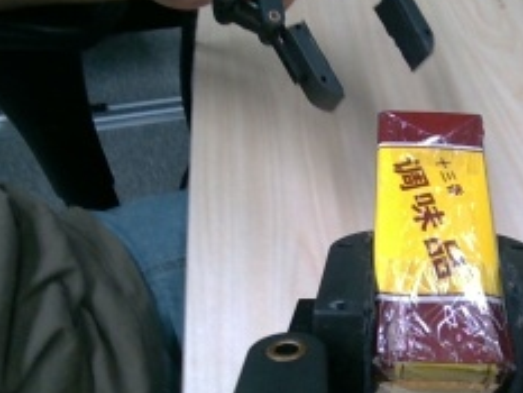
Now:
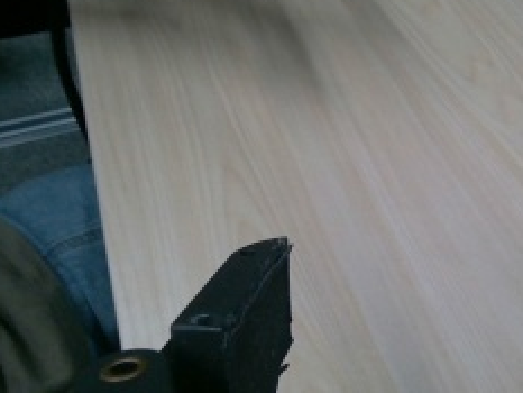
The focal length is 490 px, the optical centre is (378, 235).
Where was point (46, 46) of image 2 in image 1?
[179, 37]
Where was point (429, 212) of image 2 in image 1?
hidden
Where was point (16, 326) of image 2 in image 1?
[110, 339]
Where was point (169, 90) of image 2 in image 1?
[265, 153]
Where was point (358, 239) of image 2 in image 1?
hidden
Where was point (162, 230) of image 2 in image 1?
[235, 295]
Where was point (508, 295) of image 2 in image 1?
out of view
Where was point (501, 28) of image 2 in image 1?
out of view
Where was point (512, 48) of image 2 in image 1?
out of view
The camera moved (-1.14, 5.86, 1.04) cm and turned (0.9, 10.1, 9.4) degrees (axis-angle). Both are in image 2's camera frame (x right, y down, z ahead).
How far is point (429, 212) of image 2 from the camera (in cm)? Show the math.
Match in image 1: hidden, so can't triangulate
Depth ≈ 26.4 cm
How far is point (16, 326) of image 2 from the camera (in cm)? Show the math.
Match in image 1: (110, 339)
Lens distortion: small
Without the rotation = (110, 339) rotated by (-0.9, -10.1, -9.4) degrees = (8, 416)
Shift in y = 416 - 326 = 90 px
Pixels from centre = 416 - 235 = 181 px
Depth = (focal length * move down - pixels from centre * move ahead) / shift = (490 * 5.86 - 181 * 1.04) / 90 = (2871.4 - 188.24) / 90 = 2683.16 / 90 = 29.8 cm
